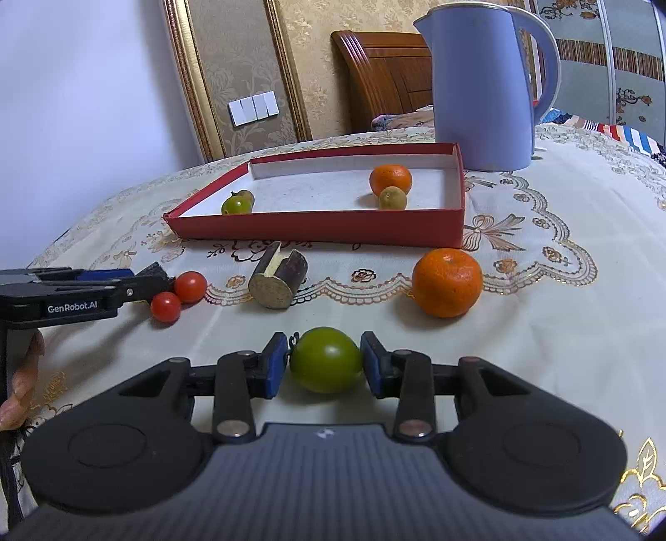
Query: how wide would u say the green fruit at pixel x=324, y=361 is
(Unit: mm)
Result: Looks like 31 millimeters.
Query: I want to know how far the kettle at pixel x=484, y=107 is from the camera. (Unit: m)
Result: It's 0.32 meters away.
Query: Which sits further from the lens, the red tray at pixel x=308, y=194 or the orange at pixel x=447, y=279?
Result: That would be the red tray.
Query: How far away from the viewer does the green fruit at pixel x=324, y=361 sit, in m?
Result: Somewhere near 0.12 meters.
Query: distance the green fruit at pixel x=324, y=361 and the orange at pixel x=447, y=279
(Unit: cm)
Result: ~9 centimeters
